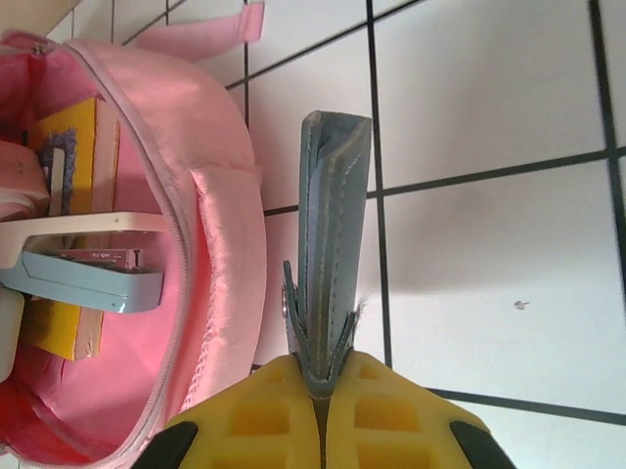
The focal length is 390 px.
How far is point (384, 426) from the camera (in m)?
0.07
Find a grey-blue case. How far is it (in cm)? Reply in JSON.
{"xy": [334, 245], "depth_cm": 7.4}
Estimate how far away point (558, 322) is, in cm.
15.5
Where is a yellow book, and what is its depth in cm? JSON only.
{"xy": [54, 147], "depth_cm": 33.6}
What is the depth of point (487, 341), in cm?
17.0
